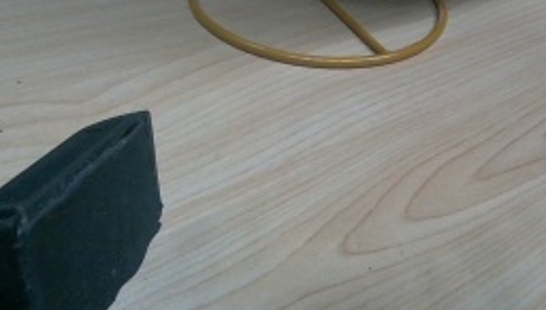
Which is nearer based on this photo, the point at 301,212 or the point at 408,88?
the point at 301,212

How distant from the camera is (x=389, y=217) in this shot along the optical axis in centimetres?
16.6

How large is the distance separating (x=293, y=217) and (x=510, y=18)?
21.7 cm

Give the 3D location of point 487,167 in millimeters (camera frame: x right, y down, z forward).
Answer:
(89, 6, 184)

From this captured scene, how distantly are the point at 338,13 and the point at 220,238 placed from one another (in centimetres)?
17.1

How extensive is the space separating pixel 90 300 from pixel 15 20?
0.228 m

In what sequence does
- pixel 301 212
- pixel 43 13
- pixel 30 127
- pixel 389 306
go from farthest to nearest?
pixel 43 13 > pixel 30 127 > pixel 301 212 > pixel 389 306

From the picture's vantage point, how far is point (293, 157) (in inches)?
7.37

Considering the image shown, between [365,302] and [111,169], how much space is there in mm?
95

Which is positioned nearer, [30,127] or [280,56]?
[30,127]

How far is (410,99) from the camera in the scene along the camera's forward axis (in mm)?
216

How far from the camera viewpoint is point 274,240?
159mm

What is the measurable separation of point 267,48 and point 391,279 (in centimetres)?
13.6

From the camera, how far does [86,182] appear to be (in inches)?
2.83

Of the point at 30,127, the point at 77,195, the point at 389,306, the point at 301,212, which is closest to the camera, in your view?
the point at 77,195

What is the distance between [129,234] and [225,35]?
0.180m

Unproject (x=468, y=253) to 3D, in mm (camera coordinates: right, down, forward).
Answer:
(67, 34, 155)

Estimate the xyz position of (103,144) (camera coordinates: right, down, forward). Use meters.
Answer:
(-0.027, -0.002, 0.078)

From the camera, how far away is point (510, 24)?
0.274 m

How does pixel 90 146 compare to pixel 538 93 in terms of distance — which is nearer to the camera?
pixel 90 146

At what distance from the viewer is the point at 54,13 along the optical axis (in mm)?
261

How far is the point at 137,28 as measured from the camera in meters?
0.254

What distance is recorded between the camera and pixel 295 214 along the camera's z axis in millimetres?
166
